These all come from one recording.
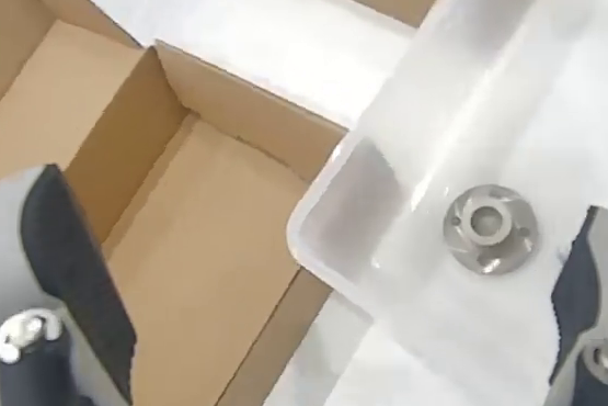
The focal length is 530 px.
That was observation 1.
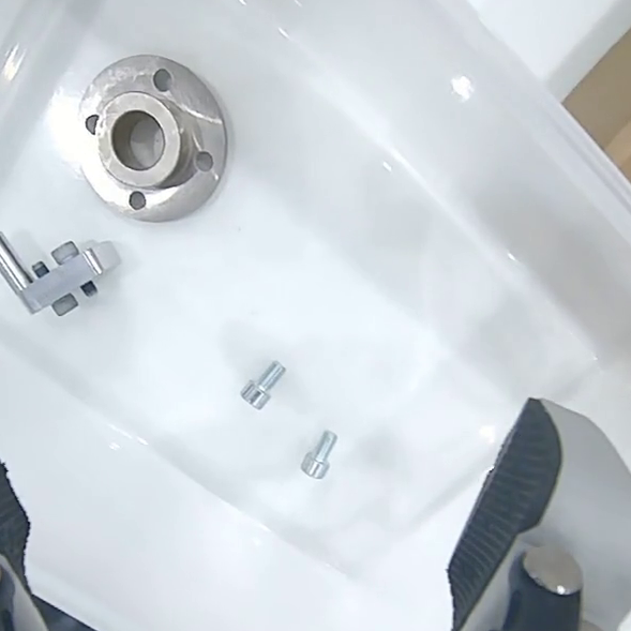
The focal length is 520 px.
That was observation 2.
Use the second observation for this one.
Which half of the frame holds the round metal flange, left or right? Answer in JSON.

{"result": "left"}

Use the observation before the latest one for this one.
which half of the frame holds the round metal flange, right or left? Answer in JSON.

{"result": "right"}

